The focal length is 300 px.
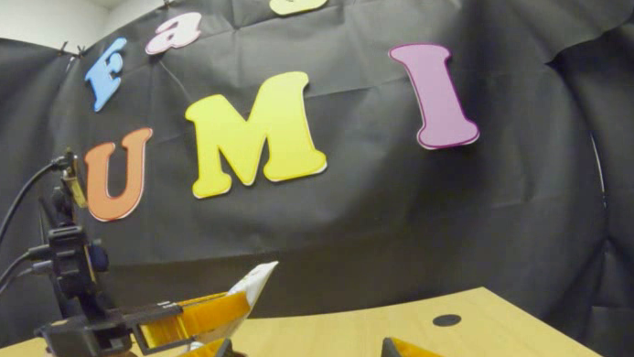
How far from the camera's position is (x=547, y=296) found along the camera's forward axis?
1.564 feet

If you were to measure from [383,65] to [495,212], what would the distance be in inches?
18.44

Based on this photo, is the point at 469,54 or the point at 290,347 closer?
the point at 290,347

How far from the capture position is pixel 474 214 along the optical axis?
1.830ft

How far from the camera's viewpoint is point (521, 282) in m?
0.506

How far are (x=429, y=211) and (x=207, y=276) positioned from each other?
0.535 m

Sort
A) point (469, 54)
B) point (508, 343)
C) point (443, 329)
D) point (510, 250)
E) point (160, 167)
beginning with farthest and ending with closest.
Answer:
point (160, 167)
point (469, 54)
point (510, 250)
point (443, 329)
point (508, 343)

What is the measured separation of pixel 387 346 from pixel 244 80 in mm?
790

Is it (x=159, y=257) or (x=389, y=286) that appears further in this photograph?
(x=159, y=257)

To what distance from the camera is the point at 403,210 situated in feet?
1.941

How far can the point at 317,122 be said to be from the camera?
682 mm

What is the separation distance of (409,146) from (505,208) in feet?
0.857

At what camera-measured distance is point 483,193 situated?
0.557 m

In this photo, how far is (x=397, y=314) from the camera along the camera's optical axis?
492mm

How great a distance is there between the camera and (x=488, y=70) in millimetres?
590

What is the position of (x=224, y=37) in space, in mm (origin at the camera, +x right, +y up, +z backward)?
(-287, 531, -824)

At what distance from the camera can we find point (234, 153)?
0.708m

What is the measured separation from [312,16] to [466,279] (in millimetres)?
918

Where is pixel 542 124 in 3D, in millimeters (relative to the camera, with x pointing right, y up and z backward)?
(533, 173, -537)

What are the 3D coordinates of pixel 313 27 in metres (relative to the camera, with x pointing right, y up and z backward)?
(-0.005, 0.520, -0.780)

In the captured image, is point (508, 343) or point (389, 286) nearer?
point (508, 343)

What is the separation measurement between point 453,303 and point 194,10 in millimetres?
1348

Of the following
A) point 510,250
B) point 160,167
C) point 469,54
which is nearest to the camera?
point 510,250
